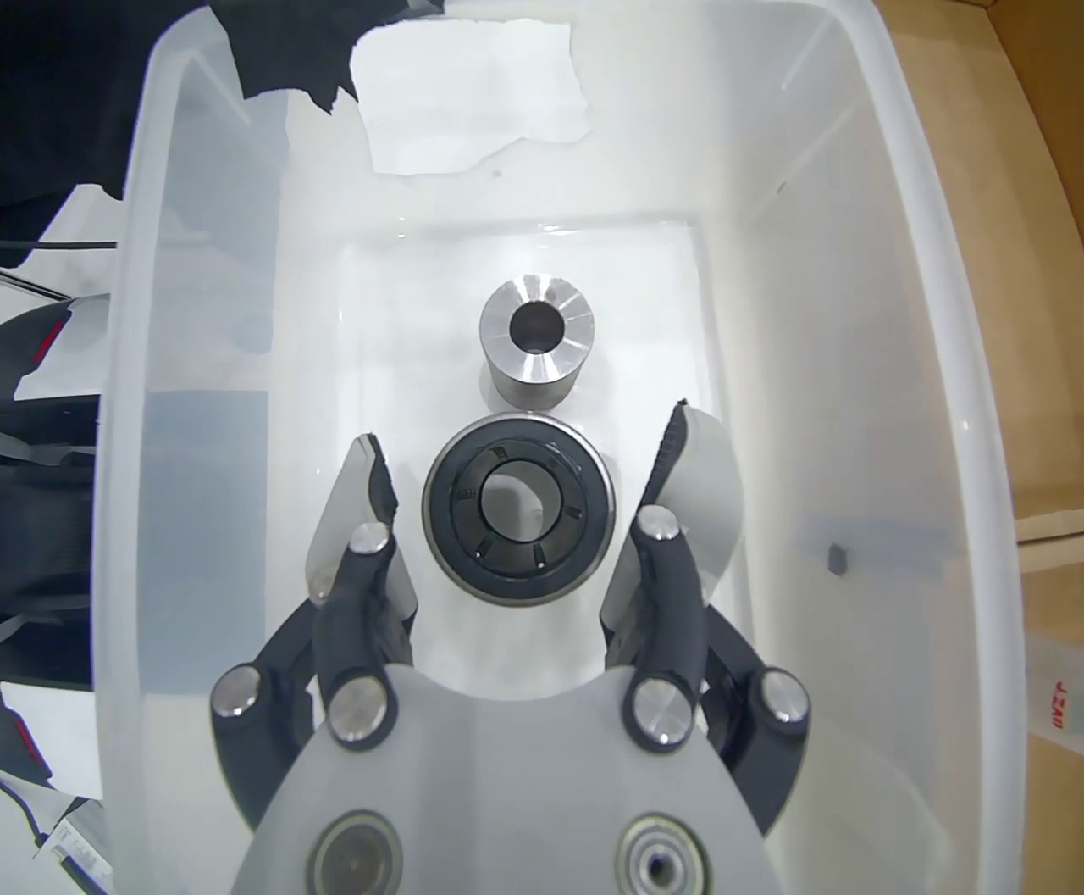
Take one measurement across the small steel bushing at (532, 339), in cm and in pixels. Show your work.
Actual size ~ 3.7 cm
Edges: (482, 314), (582, 364)
Apparent size = sqrt((582 - 482)**2 + (364 - 314)**2) = 112 px
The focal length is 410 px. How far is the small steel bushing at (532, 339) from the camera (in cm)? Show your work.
Distance from the camera = focal length * actual size / apparent size = 410 * 3.7 / 112 = 13.5 cm
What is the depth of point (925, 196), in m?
0.090
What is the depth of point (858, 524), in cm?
11.9
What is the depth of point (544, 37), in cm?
11.0
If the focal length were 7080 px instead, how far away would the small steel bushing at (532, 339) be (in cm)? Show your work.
Distance from the camera = focal length * actual size / apparent size = 7080 * 3.7 / 112 = 233.9 cm
